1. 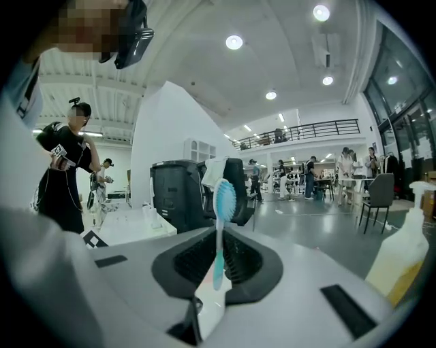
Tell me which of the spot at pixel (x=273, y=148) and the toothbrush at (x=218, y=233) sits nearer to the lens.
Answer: toothbrush at (x=218, y=233)
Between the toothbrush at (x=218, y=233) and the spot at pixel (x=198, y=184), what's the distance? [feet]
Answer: 4
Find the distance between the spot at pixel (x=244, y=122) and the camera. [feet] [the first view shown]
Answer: 19
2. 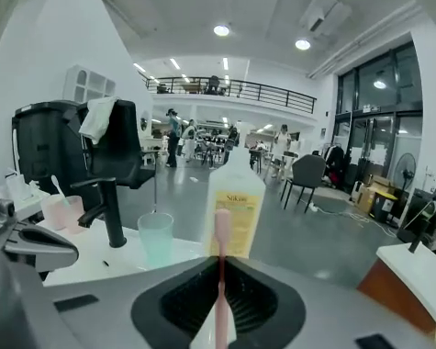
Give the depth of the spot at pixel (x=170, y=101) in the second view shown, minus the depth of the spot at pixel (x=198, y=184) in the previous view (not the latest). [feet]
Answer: 14
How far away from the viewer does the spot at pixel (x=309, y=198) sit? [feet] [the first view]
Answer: 10
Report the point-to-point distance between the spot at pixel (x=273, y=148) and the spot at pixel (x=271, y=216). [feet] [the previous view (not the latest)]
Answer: 14
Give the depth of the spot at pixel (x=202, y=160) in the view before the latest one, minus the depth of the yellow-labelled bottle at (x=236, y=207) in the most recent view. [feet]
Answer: 8
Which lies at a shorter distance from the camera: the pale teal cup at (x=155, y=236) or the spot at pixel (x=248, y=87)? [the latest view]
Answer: pale teal cup at (x=155, y=236)
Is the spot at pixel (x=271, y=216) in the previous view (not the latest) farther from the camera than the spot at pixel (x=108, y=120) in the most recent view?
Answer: Yes.
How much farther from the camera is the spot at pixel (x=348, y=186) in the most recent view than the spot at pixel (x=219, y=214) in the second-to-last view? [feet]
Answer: 11
